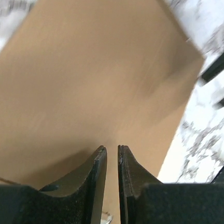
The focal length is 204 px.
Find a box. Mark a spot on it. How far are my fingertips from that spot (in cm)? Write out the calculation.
Where the fingertips would meet: pixel (112, 150), depth ≈ 14.9 cm
Box: pixel (89, 85), depth ≈ 15.7 cm
Ahead = object depth - fingertip depth = 15.7 - 14.9 = 0.8 cm
Right of the fingertips ≈ -1.8 cm
Down from the fingertips ≈ -4.8 cm
Straight-line distance = √(ahead² + right² + down²) = √(0.8² + (-1.8)² + (-4.8)²) = 5.2 cm
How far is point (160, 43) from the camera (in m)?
0.20
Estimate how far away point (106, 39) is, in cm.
16.2
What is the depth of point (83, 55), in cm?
15.3
